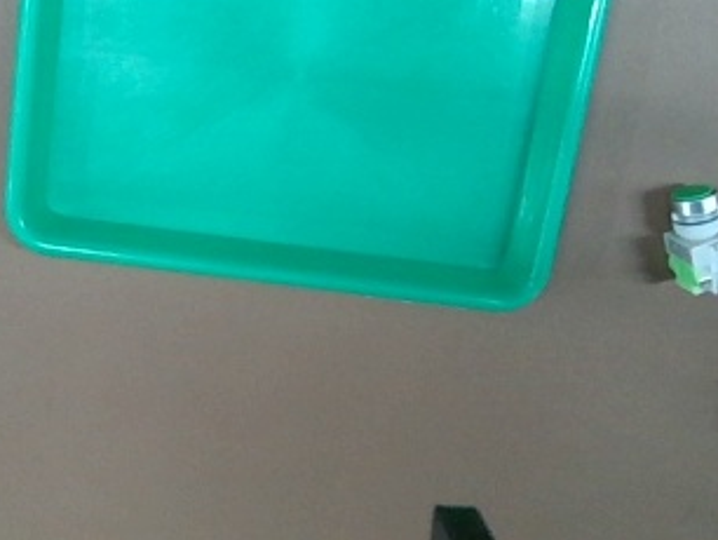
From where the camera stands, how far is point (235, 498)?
63.5 cm

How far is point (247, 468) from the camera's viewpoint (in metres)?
0.630

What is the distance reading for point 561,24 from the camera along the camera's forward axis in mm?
559

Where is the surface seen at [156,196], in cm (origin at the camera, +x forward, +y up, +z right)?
(56.2, 4.6, -12.8)

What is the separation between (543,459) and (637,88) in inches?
10.09

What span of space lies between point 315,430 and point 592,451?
19.1 centimetres

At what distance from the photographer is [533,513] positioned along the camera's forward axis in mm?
669

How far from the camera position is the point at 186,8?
52.9cm

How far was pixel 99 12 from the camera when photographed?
0.523 metres

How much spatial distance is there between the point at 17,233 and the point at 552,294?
13.62 inches

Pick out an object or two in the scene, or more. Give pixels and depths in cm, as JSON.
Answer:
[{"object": "green tray", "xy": [303, 76], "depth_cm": 55.2}]

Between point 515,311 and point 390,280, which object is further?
point 515,311

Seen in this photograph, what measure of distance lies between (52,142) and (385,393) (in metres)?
0.275

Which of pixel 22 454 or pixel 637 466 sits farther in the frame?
pixel 637 466

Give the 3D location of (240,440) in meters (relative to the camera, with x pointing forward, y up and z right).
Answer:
(0.622, -0.115, -0.082)

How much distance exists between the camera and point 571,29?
0.554m

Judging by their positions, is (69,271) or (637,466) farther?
(637,466)

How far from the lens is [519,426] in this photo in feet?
2.124
